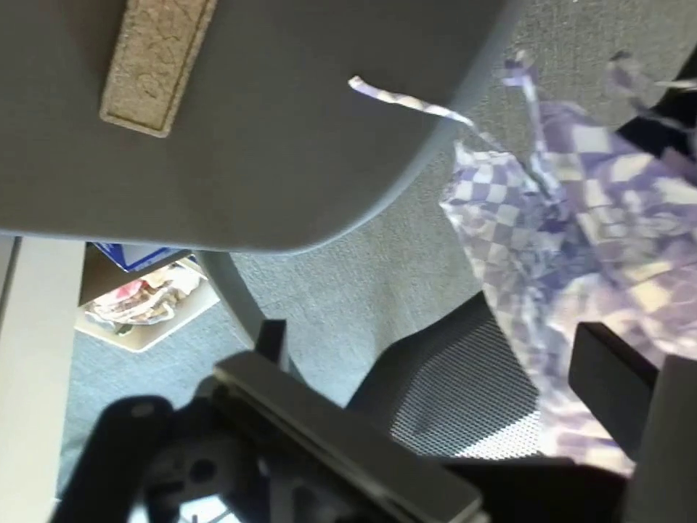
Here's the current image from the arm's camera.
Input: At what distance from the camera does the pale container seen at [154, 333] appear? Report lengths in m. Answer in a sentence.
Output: The depth of the pale container seen at [154, 333] is 1.571 m.
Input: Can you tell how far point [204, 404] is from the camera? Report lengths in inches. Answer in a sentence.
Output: The distance between the lens and point [204, 404] is 4.4 in.
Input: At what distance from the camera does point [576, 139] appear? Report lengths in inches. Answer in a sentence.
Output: The camera is separated from point [576, 139] by 8.8 in.
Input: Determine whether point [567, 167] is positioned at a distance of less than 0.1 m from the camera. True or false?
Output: False.
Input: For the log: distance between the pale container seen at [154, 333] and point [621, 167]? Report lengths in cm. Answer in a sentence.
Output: A straight line from the pale container seen at [154, 333] to point [621, 167] would be 154.0 cm long.
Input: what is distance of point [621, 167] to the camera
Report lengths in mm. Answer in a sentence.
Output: The camera is separated from point [621, 167] by 217 mm.
